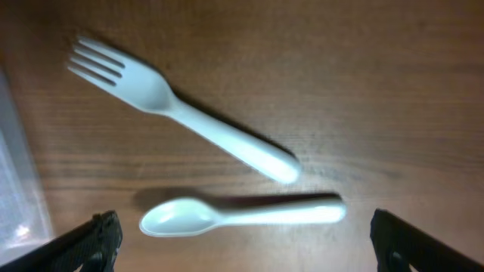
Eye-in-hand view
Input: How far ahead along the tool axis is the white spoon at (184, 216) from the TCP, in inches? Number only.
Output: 2.6
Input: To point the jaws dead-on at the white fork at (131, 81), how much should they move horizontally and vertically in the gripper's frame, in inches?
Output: 2.5 left / 1.6 up
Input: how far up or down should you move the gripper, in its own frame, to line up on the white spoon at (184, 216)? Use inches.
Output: 2.3 down
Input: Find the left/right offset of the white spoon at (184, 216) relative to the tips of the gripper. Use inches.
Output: 1.6 left
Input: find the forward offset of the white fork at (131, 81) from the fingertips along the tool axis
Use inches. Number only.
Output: 2.9
